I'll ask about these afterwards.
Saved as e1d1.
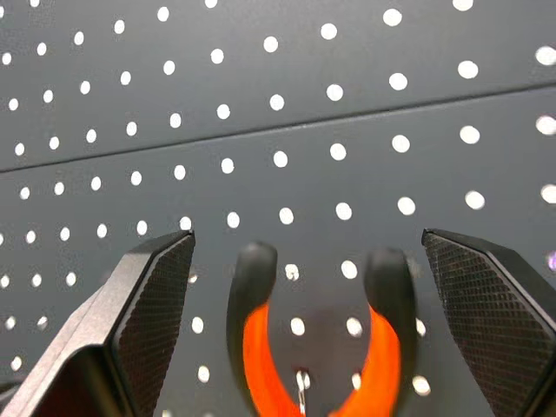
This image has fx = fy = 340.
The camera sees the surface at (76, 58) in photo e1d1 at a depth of 0.190 m.
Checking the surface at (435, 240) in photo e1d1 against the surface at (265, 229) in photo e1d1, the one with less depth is the surface at (435, 240) in photo e1d1.
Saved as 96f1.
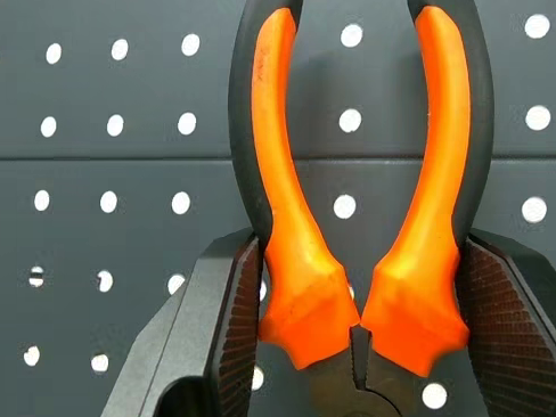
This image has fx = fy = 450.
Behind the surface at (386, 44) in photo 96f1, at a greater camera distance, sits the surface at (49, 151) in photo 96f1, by 0.024 m.
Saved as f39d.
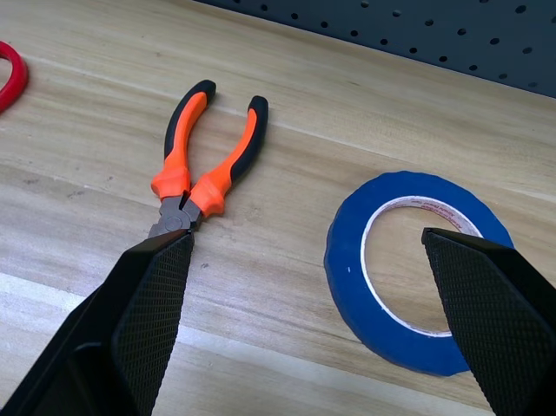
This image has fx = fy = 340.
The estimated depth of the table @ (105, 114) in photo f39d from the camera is 0.225 m.
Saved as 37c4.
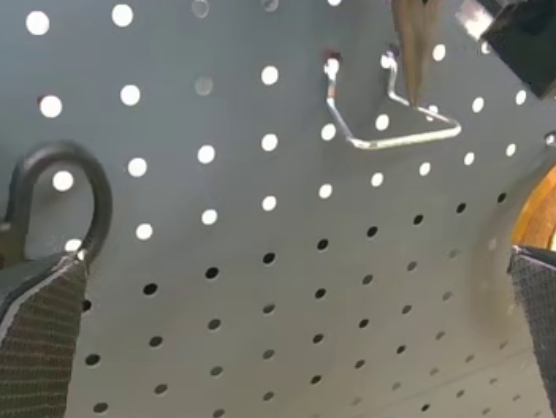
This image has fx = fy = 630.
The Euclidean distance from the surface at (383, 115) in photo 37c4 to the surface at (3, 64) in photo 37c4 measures 0.130 m.
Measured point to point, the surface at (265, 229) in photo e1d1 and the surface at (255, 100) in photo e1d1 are 0.060 m apart.
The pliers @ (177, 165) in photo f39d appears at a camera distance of 0.200 m.
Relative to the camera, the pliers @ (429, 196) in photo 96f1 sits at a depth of 0.082 m.
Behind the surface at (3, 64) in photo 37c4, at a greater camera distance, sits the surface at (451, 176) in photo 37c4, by 0.097 m.
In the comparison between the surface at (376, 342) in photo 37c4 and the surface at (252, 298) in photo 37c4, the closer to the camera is the surface at (252, 298) in photo 37c4.
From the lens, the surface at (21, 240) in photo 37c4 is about 0.179 m away.
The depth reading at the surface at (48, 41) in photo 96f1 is 0.159 m.
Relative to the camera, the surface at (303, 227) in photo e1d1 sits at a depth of 0.148 m.
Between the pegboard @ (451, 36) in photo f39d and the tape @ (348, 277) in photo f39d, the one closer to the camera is the tape.
